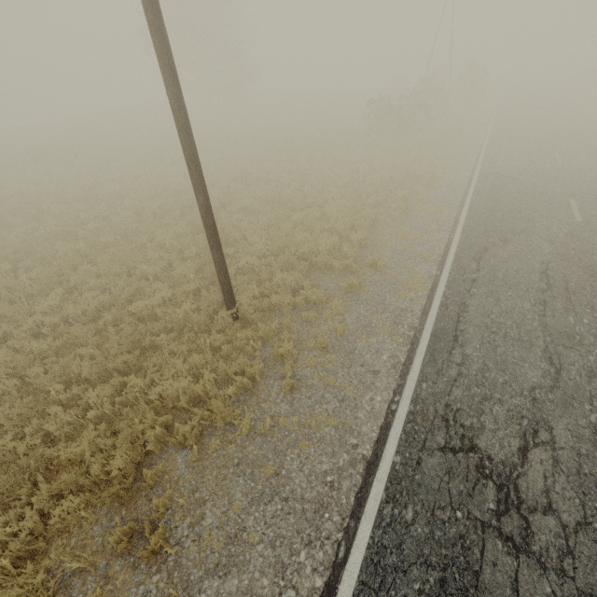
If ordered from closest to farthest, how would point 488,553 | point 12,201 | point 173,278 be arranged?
point 488,553 < point 173,278 < point 12,201

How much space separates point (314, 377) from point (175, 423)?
2814 millimetres

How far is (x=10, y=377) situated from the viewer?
6.74 meters

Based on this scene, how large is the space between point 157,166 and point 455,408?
20.8 metres

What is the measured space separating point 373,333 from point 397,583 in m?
4.52

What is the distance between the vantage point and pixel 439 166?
1697cm

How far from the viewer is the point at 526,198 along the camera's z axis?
12383mm

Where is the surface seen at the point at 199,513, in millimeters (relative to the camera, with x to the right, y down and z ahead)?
(-1529, 3309, 4594)

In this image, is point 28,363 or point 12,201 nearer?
point 28,363

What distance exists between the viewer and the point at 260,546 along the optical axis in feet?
13.9

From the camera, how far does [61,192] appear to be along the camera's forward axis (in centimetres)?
1591

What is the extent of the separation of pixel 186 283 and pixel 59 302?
11.4 feet

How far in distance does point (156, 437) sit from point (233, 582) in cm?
262

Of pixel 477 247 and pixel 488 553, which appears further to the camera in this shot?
pixel 477 247

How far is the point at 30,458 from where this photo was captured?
17.0 ft

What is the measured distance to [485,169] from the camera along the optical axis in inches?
617

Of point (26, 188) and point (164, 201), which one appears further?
point (26, 188)

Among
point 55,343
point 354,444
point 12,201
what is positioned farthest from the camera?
point 12,201

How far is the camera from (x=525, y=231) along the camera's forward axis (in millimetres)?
10250

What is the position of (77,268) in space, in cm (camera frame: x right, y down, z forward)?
(-751, -103, 1016)

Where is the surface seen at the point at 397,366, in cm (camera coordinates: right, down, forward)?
(216, 147, 649)

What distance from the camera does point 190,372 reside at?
261 inches

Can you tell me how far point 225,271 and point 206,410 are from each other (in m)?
3.21
